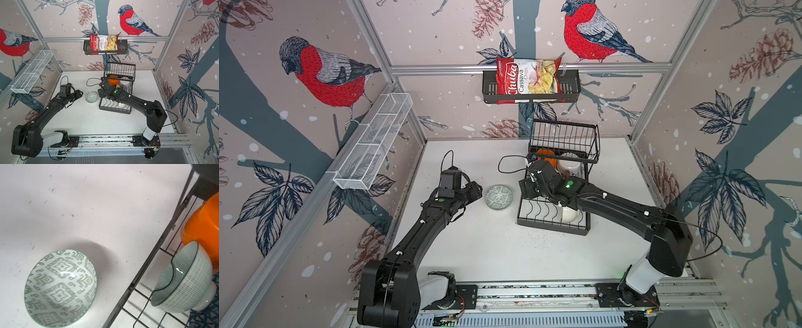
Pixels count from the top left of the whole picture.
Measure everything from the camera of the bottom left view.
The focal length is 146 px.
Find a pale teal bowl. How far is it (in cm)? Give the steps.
Location: (182, 282)
Edge pixels: (169, 312), (208, 256)
Size in pixels = sqrt((208 - 169)^2 + (312 - 256)^2) = 68 px
True size ≈ 8.6 cm
Distance from the camera = focal length * true size / size in pixels = 146 * 8.6 / 68 = 18.5 cm
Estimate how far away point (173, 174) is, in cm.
38.4
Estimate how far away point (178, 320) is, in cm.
24.7
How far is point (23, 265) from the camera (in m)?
0.309
